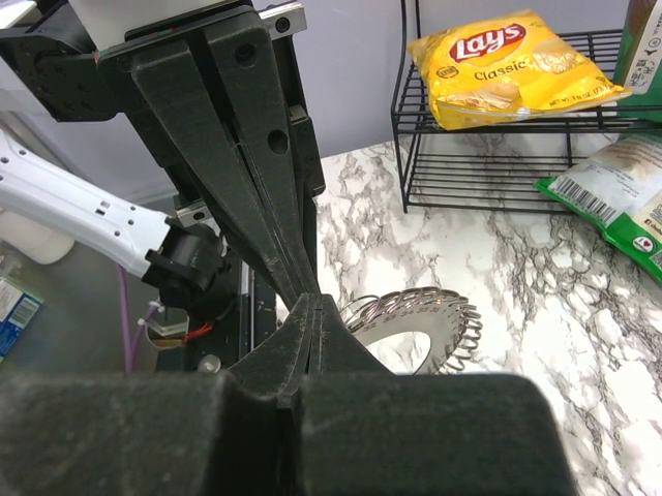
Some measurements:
<question>depth from camera for the point at (73, 116)
(in centimetres)</question>
<answer>That's 25.8 cm.</answer>
<question>depth from camera for the point at (47, 68)
(in centimetres)</question>
<answer>That's 23.2 cm.</answer>
<question>depth from camera for the point at (515, 21)
(in centimetres)</question>
<answer>That's 47.5 cm.</answer>
<question>depth from camera for the point at (636, 76)
(in centimetres)</question>
<answer>That's 36.3 cm.</answer>
<question>depth from camera for the point at (380, 223)
(in centimetres)</question>
<answer>That's 58.1 cm.</answer>
